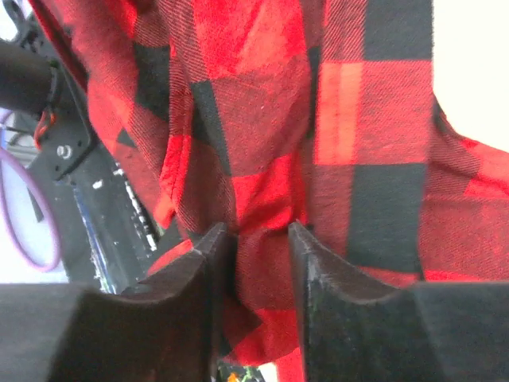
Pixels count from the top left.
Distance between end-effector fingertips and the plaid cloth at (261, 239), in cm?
1.5
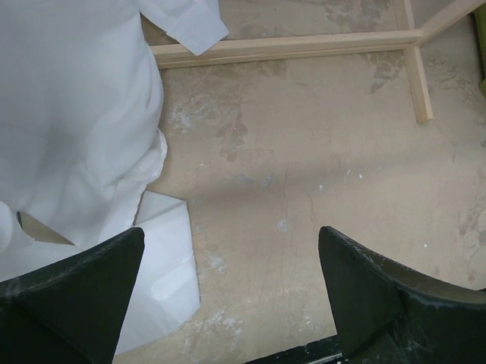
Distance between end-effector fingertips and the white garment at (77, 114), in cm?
30.2
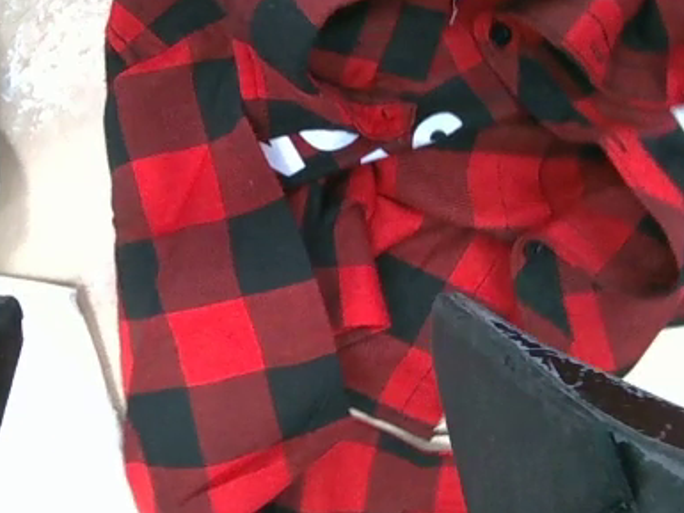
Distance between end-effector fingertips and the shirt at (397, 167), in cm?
21.2
